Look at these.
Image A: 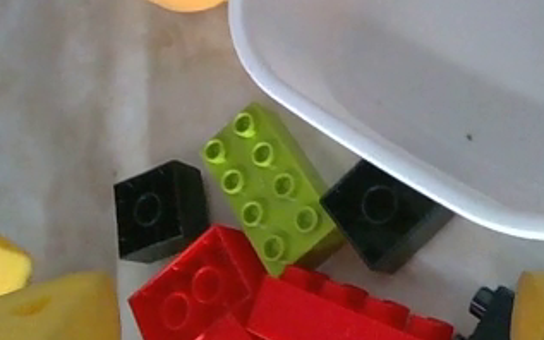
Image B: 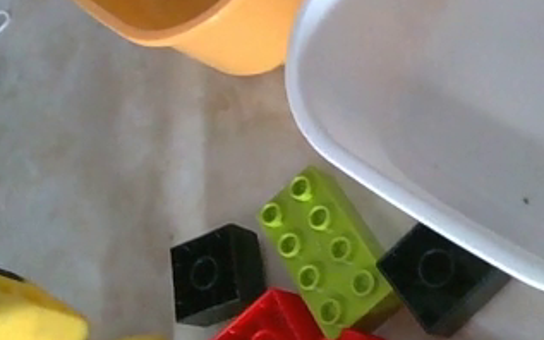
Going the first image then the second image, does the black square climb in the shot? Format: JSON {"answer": "no"}
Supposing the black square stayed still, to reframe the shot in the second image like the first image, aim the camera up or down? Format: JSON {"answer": "down"}
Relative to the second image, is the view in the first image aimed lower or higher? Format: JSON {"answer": "lower"}
